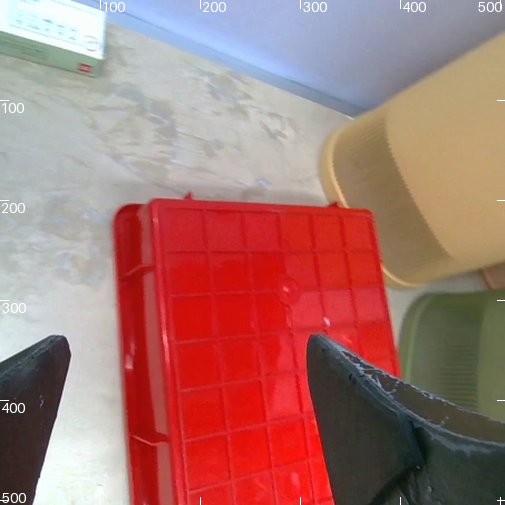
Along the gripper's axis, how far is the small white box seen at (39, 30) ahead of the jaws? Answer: The small white box seen at (39, 30): 35.6 cm.
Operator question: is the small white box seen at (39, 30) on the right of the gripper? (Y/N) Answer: N
